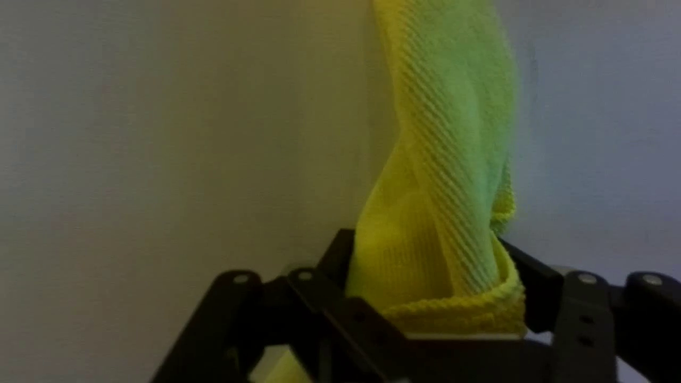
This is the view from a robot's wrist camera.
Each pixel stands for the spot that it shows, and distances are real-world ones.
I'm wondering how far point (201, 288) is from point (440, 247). Approx. 10.4 cm
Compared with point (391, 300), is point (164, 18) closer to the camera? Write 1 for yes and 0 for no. 0
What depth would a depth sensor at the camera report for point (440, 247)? Approx. 13.3 cm
